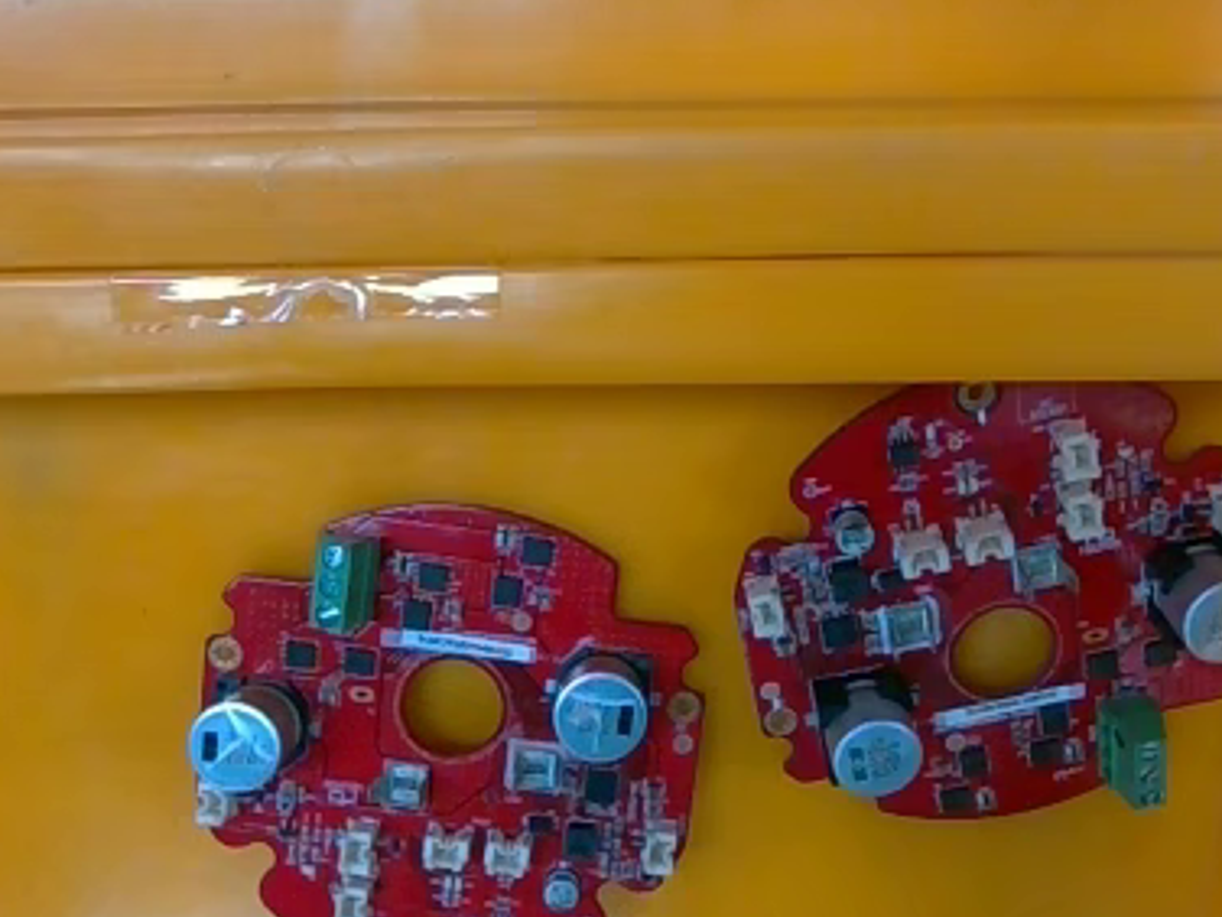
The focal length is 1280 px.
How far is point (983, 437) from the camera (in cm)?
21.2
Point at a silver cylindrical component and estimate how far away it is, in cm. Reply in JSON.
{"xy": [596, 710], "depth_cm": 21.9}
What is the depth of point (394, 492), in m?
0.230
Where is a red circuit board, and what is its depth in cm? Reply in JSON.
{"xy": [433, 580], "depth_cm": 23.1}
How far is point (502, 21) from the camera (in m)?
0.203
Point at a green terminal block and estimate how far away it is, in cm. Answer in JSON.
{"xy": [1132, 746], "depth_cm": 23.1}
